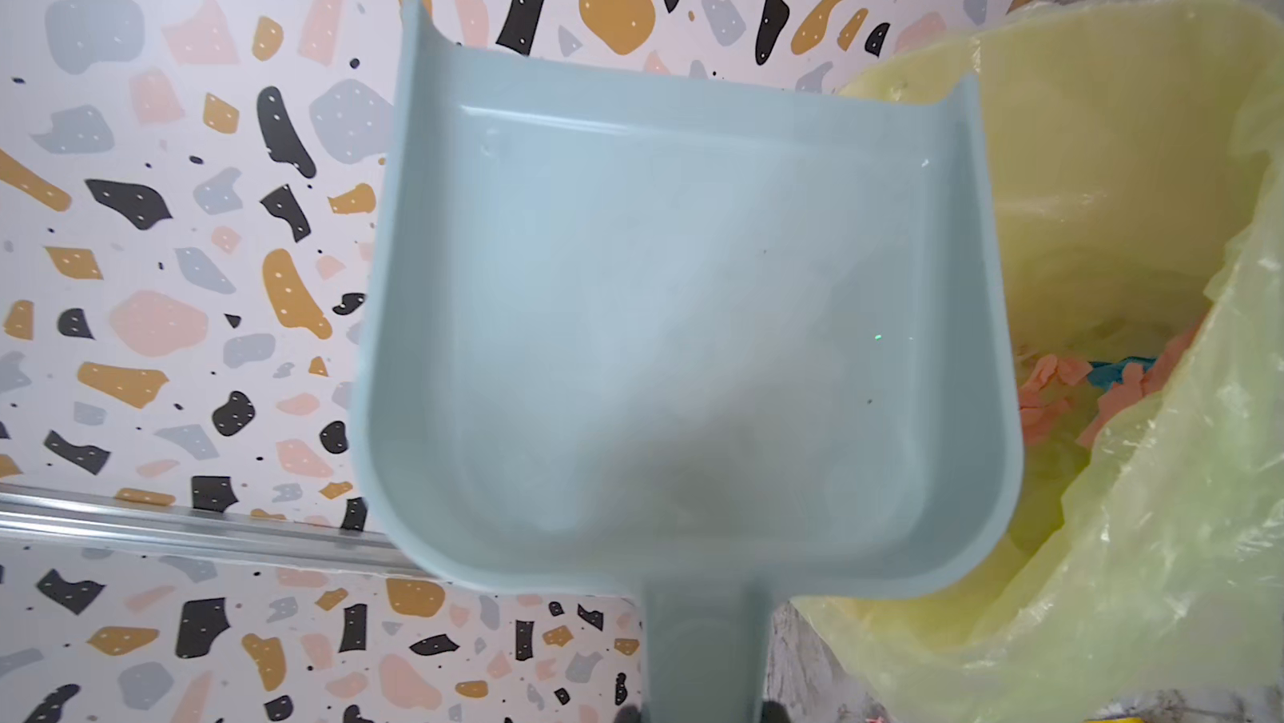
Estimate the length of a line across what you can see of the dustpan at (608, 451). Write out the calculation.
Physical size ≈ 11.7 cm
Edges: (353, 420), (1015, 503)
Apparent size = √((1015 - 353)² + (503 - 420)²) = 667 px
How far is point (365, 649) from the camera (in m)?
0.567
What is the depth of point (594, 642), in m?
0.725
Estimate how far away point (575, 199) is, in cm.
12.4
